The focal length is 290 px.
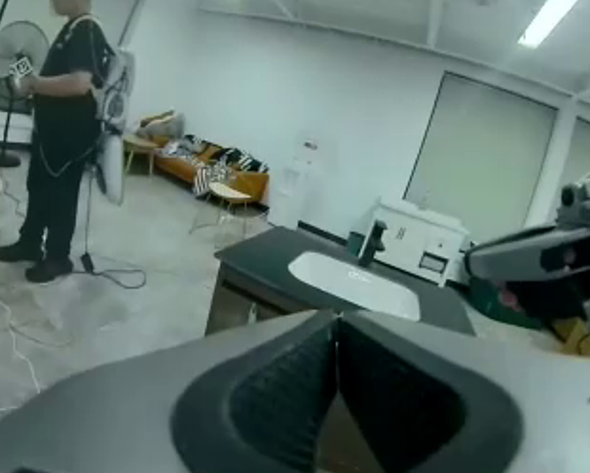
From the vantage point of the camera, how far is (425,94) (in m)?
3.029

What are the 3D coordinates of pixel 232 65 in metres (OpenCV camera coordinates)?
(-1.049, -2.561, 3.856)

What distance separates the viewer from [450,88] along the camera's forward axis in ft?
9.547

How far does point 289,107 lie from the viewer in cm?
368.9

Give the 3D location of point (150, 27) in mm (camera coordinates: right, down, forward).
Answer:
(-2321, -2966, 3393)

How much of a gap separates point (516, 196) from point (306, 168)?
2.725 meters

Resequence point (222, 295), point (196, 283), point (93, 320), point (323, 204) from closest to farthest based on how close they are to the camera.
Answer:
point (222, 295), point (93, 320), point (196, 283), point (323, 204)

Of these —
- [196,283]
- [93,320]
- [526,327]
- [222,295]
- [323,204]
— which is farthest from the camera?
[323,204]

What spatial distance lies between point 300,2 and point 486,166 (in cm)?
334.4

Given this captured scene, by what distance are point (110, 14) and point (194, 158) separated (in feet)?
7.978

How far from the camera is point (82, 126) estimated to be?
121.0 cm

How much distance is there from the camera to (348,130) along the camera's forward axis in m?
3.482

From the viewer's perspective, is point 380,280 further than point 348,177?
No

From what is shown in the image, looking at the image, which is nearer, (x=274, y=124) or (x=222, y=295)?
(x=222, y=295)

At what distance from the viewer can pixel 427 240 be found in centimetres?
290.8

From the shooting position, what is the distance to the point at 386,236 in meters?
3.061

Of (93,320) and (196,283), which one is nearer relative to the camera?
(93,320)

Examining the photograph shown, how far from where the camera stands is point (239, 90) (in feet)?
12.788

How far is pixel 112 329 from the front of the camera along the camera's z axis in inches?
55.26

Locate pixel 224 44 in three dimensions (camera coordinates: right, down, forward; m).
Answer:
(-1.221, -2.944, 3.827)

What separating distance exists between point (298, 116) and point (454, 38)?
7.539 ft

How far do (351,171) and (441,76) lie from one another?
1730 mm

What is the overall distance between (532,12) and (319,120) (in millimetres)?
2795
